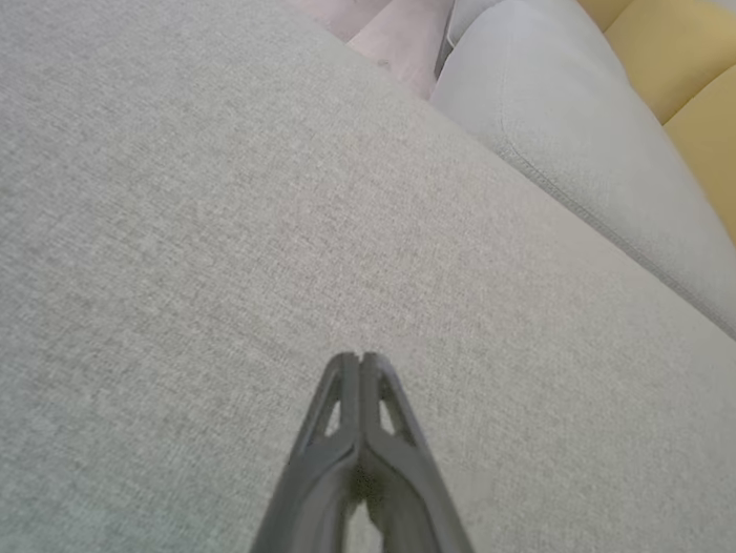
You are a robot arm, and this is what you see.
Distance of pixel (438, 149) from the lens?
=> Roughly 33.6 cm.
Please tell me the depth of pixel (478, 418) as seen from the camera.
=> Roughly 19.1 cm.
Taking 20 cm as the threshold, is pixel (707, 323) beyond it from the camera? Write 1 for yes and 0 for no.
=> 1
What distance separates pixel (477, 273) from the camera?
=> Roughly 25.4 cm.
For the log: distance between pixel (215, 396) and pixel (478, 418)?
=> Roughly 10.0 cm.
